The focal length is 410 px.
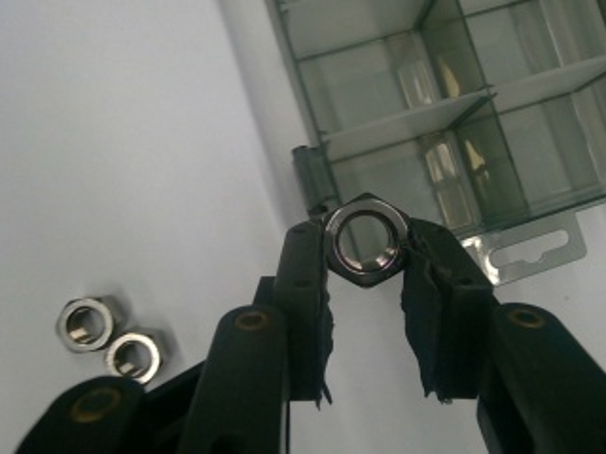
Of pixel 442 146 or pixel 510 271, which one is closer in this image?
pixel 510 271

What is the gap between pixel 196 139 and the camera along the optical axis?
0.181 metres

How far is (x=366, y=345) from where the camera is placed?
178 millimetres

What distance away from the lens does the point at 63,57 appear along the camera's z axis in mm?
182

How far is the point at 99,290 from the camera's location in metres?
0.177

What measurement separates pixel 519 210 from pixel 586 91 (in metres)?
0.090

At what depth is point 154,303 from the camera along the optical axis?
0.177 meters

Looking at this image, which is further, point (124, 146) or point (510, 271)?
point (124, 146)

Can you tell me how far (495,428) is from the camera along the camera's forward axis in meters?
0.064

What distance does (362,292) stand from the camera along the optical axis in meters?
0.179

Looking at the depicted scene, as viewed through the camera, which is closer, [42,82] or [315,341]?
[315,341]

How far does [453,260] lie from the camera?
8.0 cm

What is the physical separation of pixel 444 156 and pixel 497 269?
2.34 inches

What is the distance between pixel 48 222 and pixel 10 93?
0.186 ft

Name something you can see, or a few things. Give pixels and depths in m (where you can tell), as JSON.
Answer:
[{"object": "nut", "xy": [366, 239], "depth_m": 0.175}, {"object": "empty-looking compartment box", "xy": [500, 114]}]

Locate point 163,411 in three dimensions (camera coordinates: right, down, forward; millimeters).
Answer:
(-21, 28, 64)

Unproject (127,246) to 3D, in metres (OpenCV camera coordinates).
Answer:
(-0.073, 0.008, 0.178)

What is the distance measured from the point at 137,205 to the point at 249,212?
47 millimetres
